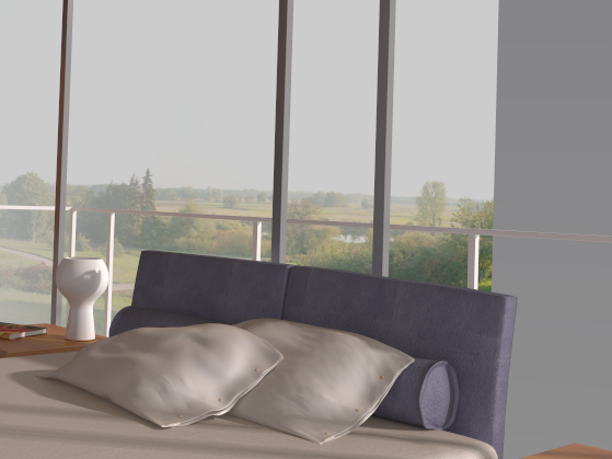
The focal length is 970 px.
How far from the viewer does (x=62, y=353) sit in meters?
3.67

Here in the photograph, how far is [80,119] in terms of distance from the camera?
22.3 m

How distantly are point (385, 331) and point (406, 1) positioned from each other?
21102 millimetres

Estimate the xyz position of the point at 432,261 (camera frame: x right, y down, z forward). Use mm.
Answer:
(2986, 735, 23488)

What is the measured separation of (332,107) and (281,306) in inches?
787

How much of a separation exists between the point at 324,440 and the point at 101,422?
1.97 feet

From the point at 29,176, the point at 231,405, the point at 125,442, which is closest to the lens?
the point at 125,442

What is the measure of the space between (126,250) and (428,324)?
2018 cm

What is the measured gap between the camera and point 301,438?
2542mm

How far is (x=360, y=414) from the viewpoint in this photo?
2.65m

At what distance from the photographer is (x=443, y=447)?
2.54 metres

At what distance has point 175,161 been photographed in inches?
892

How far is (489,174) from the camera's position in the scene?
929 inches

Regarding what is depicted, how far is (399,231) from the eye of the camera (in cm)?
2337

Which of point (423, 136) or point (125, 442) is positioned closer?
point (125, 442)

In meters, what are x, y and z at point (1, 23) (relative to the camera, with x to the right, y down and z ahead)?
(-7.13, -4.82, 22.02)

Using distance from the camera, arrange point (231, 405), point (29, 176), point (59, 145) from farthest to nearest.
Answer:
point (29, 176), point (59, 145), point (231, 405)

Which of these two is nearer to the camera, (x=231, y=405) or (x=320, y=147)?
(x=231, y=405)

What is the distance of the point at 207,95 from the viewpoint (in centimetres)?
2268

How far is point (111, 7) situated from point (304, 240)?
7.16 m

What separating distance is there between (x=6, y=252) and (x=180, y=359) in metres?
20.5

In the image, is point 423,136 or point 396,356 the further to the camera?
point 423,136

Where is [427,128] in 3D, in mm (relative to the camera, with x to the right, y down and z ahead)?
(2878, -2407, 23373)
